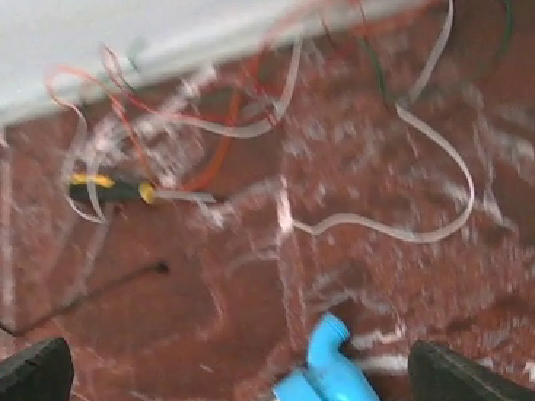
Relative to the gripper, the blue tap fitting at (334, 398) is on the right.
Relative to the gripper, the small yellow-black screwdriver at (111, 188) is on the left.
For the fingertips to be even with the blue tap fitting at (334, 398), the arm must advance 8.4 centimetres.
The remaining forward travel before the fingers are even with the small yellow-black screwdriver at (111, 188) is 28.6 centimetres.
